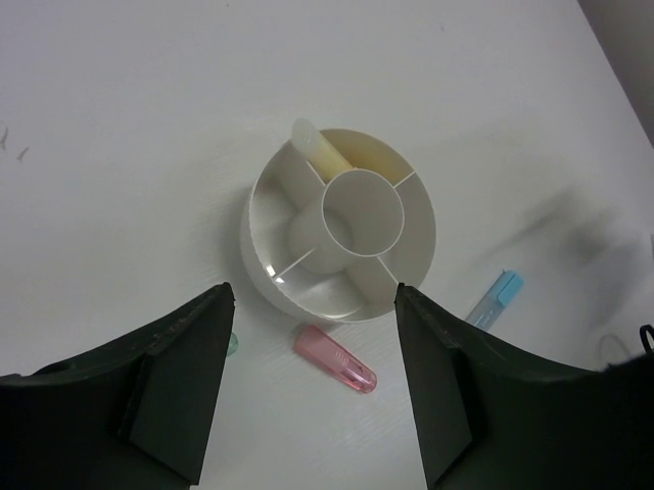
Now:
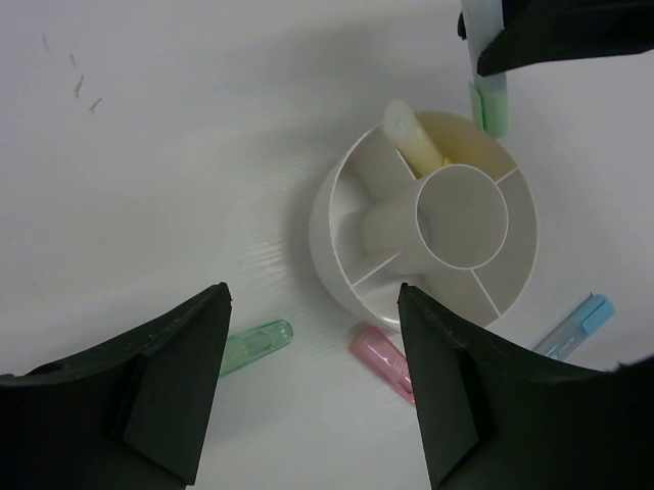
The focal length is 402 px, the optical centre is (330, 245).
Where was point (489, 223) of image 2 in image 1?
[390, 216]
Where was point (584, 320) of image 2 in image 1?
[498, 293]
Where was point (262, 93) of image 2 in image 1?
[184, 128]
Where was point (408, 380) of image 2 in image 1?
[350, 371]
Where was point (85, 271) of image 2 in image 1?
[28, 310]
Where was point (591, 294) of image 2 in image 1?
[503, 271]
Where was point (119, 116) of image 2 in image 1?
[48, 162]
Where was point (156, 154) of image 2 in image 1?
[89, 193]
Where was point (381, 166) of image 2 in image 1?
[296, 180]
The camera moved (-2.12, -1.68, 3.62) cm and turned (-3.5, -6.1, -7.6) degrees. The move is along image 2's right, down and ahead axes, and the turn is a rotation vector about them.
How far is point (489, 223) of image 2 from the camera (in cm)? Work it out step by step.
In image 1: (390, 216)
Lens distortion: small
Corrected for the turn = (390, 216) rotated by (3.5, 6.1, 7.6) degrees = (440, 202)
Shift in x = 440 − 489 = -49 px
Pixels from centre = 440 − 330 = 110 px
Depth = (focal length × move right − pixels from centre × move ahead) / shift = (402 × (-2.12) − 110 × 3.62) / (-49) = (-852.24 − 398.2) / (-49) = -1250.44 / (-49) = 25.5 cm
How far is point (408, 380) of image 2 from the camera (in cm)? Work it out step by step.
In image 1: (350, 371)
Lens distortion: small
Corrected for the turn = (350, 371) rotated by (3.5, 6.1, 7.6) degrees = (377, 350)
Shift in x = 377 − 408 = -31 px
Pixels from centre = 377 − 330 = 47 px
Depth = (focal length × move right − pixels from centre × move ahead) / shift = (402 × (-2.12) − 47 × 3.62) / (-31) = (-852.24 − 170.14) / (-31) = -1022.38 / (-31) = 33.0 cm
